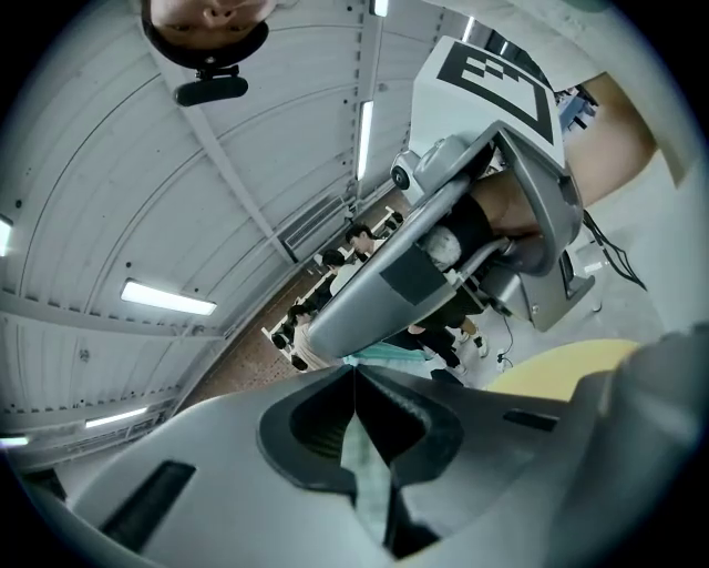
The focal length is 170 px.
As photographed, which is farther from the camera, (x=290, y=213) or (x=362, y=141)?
(x=290, y=213)

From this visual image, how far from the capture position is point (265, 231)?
2.036 meters

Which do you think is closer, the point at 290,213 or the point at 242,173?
the point at 242,173

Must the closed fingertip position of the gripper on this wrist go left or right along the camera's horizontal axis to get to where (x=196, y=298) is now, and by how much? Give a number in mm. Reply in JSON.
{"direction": "left", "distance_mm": 1771}

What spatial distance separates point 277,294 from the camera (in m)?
3.109

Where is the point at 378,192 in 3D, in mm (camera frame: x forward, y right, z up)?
(3462, 561, 2065)

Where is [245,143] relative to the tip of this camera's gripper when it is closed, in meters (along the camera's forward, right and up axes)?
(1.044, -1.038, 1.403)

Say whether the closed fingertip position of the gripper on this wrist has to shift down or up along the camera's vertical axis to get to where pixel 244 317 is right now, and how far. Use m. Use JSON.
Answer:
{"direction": "down", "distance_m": 0.587}

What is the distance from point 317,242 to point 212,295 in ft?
6.800

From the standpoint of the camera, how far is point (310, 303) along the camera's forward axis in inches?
96.23

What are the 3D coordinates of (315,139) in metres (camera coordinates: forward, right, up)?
(1.709, -0.482, 1.846)

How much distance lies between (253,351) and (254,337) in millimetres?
254

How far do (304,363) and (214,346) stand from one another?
2.156m

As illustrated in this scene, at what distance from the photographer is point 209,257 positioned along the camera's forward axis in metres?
1.726

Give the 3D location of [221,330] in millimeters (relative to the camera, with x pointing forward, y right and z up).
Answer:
(2771, -2624, -903)

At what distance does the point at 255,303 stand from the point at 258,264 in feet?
2.737

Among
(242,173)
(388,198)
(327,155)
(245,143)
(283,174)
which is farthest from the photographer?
(388,198)

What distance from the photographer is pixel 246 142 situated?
1152 millimetres

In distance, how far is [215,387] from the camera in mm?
2498

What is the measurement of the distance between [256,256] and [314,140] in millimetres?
1908

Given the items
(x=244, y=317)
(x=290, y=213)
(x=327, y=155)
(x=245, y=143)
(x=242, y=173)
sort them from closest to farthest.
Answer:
(x=245, y=143)
(x=242, y=173)
(x=327, y=155)
(x=290, y=213)
(x=244, y=317)

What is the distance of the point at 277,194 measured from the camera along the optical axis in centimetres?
198.0

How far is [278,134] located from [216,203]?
0.973 meters

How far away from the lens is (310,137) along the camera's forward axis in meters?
1.639

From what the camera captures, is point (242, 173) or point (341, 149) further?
point (341, 149)

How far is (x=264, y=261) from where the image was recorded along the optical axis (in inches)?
106.93

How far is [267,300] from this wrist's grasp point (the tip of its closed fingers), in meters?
3.352
